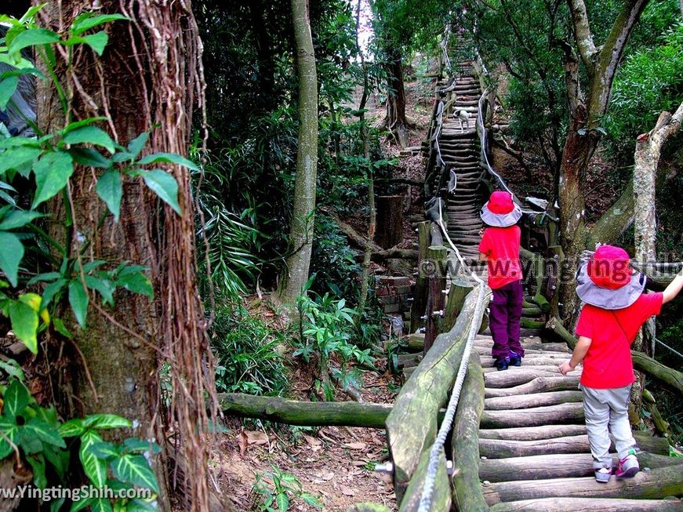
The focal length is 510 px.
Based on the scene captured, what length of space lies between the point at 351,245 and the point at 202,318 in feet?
25.6

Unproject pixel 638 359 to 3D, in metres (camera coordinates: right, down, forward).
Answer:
(2.52, 0.88, 4.29)

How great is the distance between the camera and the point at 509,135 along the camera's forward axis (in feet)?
46.7

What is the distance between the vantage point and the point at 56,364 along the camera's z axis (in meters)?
1.64

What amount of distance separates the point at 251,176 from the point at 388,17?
513 cm

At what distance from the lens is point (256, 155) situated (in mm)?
6011

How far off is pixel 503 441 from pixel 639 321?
1.19 m

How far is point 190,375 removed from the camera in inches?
63.0

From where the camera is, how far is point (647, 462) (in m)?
3.27

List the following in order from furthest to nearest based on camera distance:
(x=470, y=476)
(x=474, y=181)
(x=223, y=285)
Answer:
(x=474, y=181)
(x=223, y=285)
(x=470, y=476)

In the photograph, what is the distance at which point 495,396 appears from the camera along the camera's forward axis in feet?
13.5

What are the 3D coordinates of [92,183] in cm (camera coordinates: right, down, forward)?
(-77, -23, 162)

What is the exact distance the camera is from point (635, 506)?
9.42 feet

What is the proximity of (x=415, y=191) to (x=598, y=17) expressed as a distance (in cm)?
659

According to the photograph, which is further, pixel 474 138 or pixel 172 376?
pixel 474 138

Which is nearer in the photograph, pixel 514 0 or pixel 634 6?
pixel 634 6

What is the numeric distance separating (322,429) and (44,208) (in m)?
3.78

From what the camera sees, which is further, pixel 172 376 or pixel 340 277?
pixel 340 277

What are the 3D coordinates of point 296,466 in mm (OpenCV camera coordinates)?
(-358, 1693, 4111)

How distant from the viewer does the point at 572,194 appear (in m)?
6.17

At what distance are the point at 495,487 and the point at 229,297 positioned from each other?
296cm

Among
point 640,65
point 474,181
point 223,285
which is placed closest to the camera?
point 223,285

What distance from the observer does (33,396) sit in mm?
1622
